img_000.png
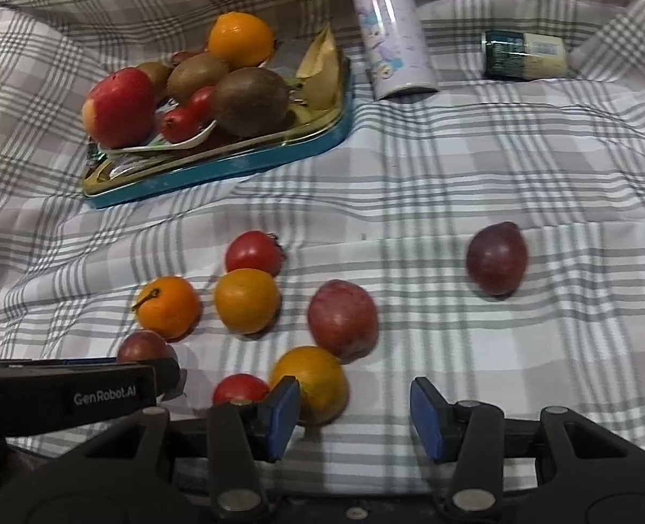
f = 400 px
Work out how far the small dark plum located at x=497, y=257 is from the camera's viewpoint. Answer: Approx. 20.7 cm.
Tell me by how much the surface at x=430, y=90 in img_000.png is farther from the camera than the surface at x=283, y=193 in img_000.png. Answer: Approx. 5.5 cm.
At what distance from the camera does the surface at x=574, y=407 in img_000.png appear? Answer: Approx. 16.1 cm.
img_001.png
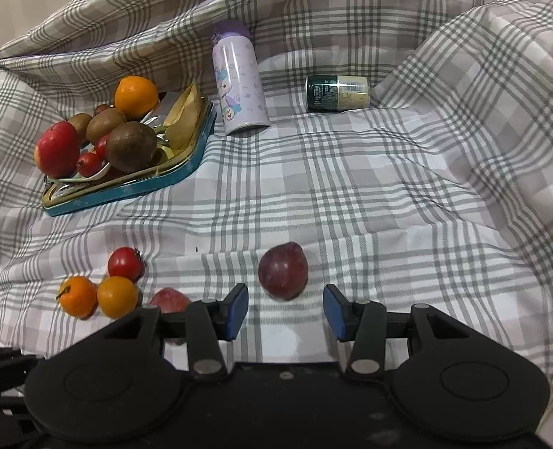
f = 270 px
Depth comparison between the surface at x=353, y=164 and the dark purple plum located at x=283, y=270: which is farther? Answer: The surface at x=353, y=164.
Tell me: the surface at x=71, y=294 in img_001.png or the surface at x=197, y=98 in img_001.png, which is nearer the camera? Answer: The surface at x=71, y=294 in img_001.png.
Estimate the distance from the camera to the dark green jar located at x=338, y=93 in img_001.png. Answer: Approx. 35.8 cm.
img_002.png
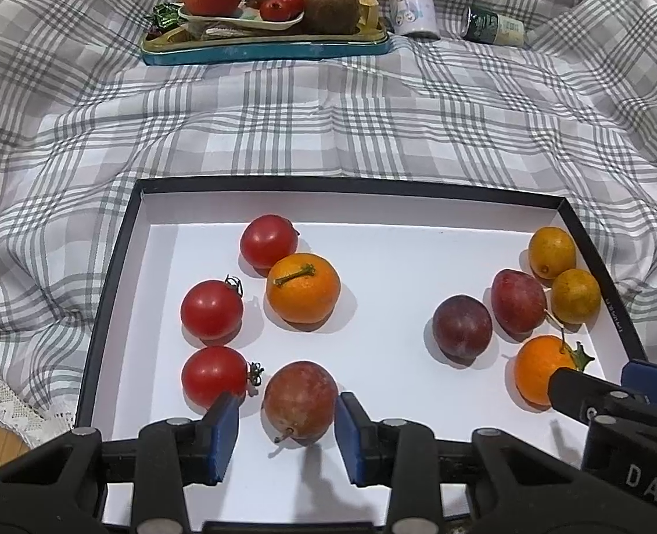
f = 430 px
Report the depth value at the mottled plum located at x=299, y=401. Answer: Approx. 20.4 cm.
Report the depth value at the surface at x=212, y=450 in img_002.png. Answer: Approx. 9.6 cm.
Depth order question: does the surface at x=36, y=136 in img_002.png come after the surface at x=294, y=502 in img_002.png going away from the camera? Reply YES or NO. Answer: YES.
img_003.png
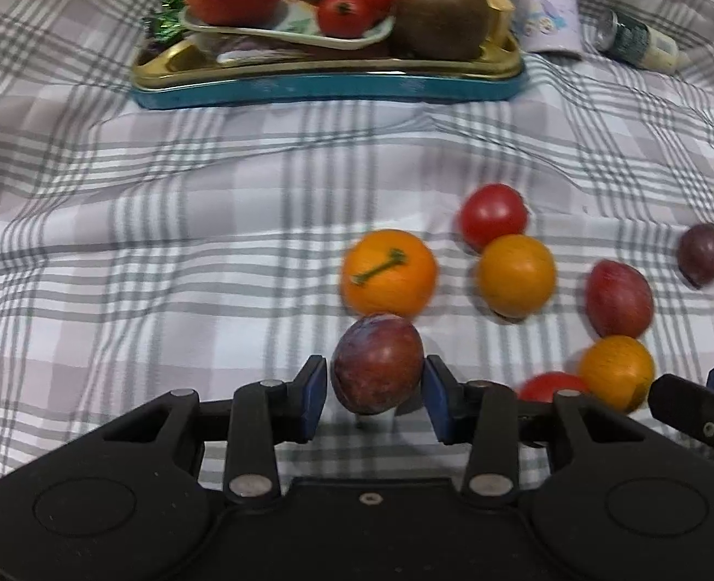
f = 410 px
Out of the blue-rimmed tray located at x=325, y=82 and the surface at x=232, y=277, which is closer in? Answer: The surface at x=232, y=277.
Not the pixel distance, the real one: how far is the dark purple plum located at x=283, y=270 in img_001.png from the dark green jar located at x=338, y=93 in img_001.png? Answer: Approx. 29.1 cm.
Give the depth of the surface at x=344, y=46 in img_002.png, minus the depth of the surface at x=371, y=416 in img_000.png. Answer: 27.3 cm.
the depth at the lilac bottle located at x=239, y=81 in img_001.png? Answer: Approx. 33.7 cm.
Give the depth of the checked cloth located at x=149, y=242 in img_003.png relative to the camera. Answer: Approx. 20.4 cm.
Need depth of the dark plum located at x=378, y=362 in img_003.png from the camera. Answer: Approx. 13.4 cm.
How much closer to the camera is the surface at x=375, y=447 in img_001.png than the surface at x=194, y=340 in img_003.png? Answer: 14.8 cm.
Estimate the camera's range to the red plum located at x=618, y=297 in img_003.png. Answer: Approx. 17.1 cm.
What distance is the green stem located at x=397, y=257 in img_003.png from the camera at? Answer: Approx. 17.0 cm.
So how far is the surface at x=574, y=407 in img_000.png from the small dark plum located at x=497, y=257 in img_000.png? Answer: Approx. 9.2 cm.
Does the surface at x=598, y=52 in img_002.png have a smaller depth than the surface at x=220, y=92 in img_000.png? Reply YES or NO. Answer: NO.
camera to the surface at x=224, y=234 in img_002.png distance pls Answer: Approx. 30.4 cm.
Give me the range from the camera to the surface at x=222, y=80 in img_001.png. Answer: Approx. 34.4 cm.
